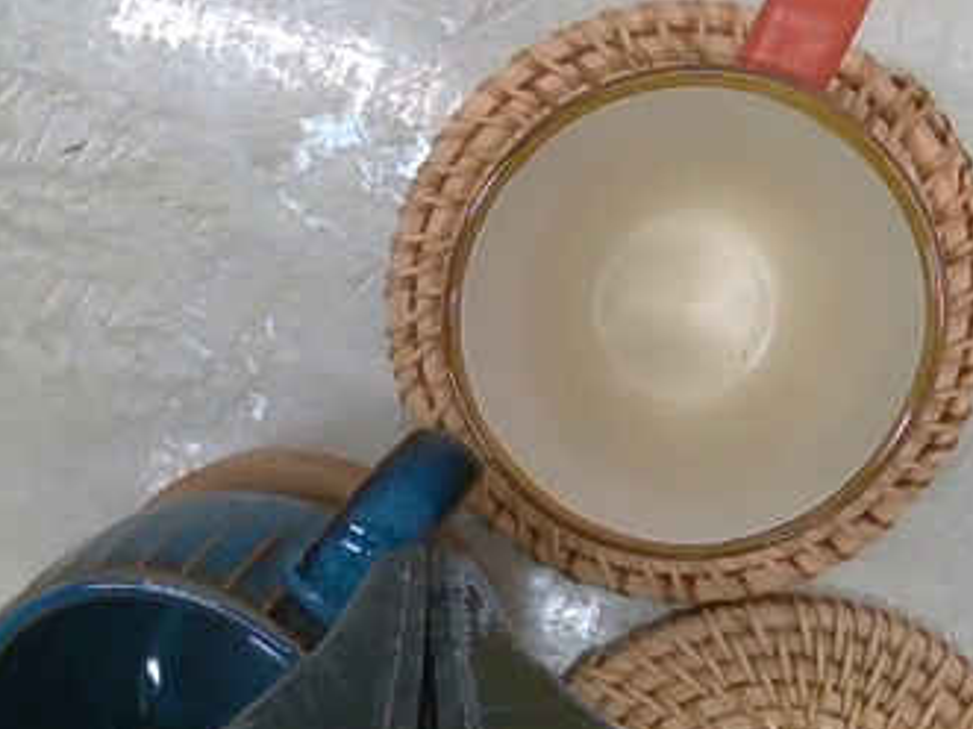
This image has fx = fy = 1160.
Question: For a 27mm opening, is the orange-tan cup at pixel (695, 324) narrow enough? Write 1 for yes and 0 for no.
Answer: 0

